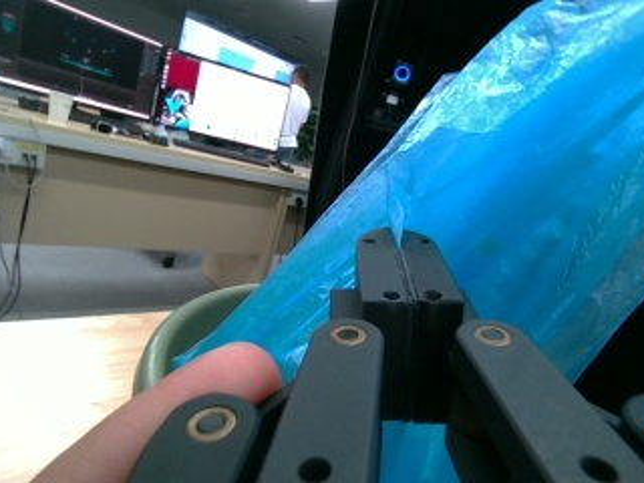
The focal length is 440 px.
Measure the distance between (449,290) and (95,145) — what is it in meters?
1.688

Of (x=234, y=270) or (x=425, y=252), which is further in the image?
(x=234, y=270)

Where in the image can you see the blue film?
(572,172)

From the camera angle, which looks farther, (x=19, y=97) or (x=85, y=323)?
(x=19, y=97)

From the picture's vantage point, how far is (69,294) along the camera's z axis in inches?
77.99

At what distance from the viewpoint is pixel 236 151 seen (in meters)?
2.252

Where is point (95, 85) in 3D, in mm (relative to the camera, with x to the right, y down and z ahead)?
(-943, -654, 1894)

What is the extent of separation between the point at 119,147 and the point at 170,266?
45.05 inches

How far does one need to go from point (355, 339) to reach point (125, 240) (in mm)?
1833

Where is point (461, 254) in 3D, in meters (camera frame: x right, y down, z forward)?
(0.042, 0.004, 0.126)

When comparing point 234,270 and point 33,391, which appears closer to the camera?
point 33,391

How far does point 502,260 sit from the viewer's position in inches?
4.97

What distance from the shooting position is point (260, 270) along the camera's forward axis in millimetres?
2277

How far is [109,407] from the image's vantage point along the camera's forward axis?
1.389 feet

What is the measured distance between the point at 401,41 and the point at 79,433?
1581mm

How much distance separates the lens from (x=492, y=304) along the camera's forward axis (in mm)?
127

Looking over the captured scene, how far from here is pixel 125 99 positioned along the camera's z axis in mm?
1994

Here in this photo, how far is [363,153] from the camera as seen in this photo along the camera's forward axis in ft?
5.621
